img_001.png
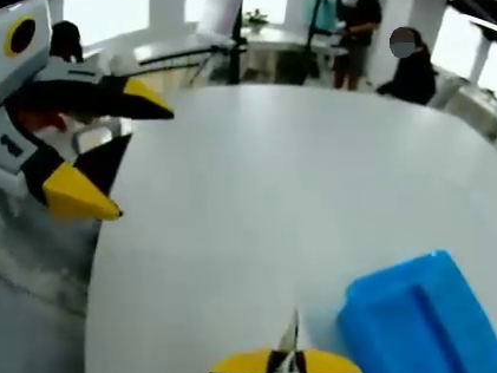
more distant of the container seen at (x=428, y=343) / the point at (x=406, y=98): The point at (x=406, y=98).
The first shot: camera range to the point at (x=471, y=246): 24.7 centimeters.
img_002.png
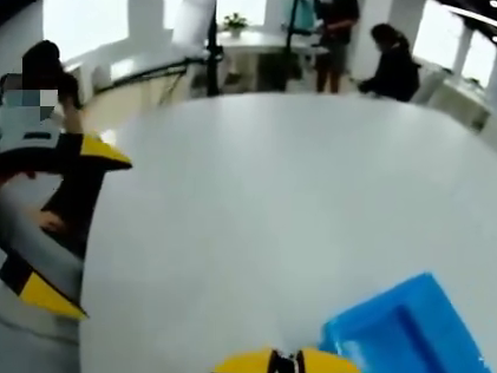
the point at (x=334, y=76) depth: 231.6 centimeters.
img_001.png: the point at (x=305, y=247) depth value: 24.8 centimeters.
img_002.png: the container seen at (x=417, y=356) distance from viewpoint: 15.5 centimeters.
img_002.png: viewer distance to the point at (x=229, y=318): 20.5 centimeters.
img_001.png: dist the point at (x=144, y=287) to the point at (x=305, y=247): 16.7 centimeters.
